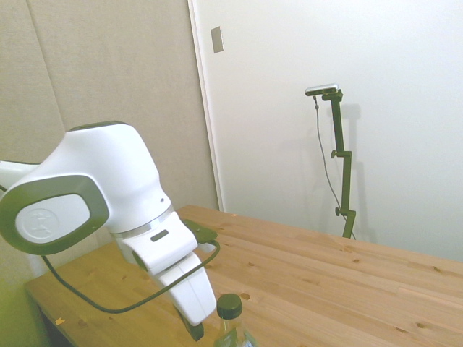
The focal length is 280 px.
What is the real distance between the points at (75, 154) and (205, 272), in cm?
19.8
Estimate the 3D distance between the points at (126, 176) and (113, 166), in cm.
1.8
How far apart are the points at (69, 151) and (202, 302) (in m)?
0.227
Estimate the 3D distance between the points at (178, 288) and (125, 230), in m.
0.094
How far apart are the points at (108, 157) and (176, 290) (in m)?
0.167
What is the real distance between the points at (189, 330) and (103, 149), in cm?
29.1
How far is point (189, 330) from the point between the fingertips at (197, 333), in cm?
3.0
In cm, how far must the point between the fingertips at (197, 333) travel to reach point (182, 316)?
5.4
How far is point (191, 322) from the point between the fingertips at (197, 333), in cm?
14.2
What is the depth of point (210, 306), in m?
0.333
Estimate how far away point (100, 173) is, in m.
0.319
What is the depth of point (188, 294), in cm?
31.9
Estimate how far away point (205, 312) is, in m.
0.330
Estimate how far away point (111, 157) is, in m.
0.320
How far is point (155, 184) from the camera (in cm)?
35.4
